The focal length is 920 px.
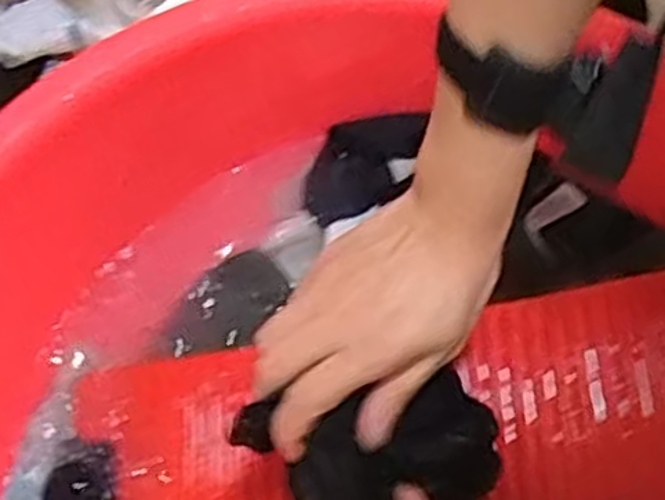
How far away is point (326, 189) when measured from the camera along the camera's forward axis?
0.666 metres

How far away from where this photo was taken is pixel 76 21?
74.4 centimetres

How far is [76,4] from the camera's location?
756mm

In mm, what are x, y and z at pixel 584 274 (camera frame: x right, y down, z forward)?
(163, 16, 584)

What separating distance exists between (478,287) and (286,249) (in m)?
0.245

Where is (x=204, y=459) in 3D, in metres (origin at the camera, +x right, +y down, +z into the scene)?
(-0.080, 0.132, 0.599)

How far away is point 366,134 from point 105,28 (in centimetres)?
23.2

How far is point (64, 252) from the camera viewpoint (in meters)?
0.640

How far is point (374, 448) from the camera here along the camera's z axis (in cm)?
45.2

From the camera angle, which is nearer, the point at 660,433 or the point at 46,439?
the point at 660,433

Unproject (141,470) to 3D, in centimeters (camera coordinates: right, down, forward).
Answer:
(-12.2, 14.2, 61.3)

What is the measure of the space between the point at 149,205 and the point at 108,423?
152mm

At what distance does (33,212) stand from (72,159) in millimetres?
41

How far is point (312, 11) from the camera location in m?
0.577

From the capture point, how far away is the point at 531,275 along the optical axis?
605mm

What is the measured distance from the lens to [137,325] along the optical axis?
66.9 cm

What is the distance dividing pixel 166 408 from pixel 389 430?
0.218 meters

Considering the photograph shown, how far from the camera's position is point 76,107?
572 mm

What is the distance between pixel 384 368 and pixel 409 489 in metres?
0.057
